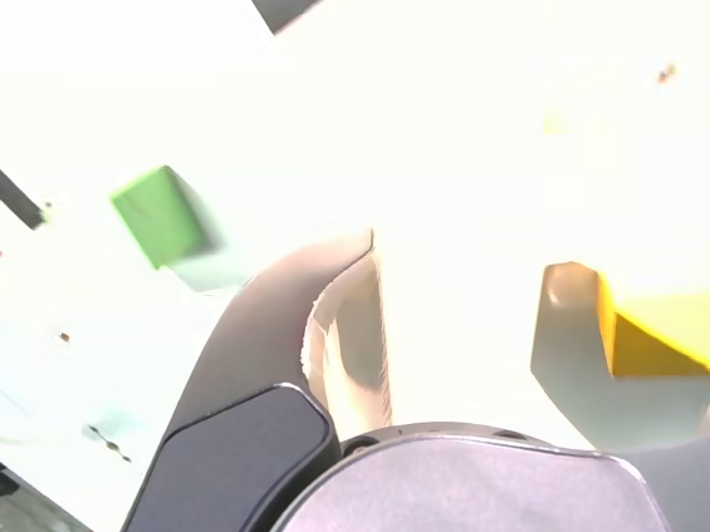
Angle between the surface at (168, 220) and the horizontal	90°
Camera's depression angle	53°
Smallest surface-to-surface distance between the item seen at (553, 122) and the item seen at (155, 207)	16.2 centimeters
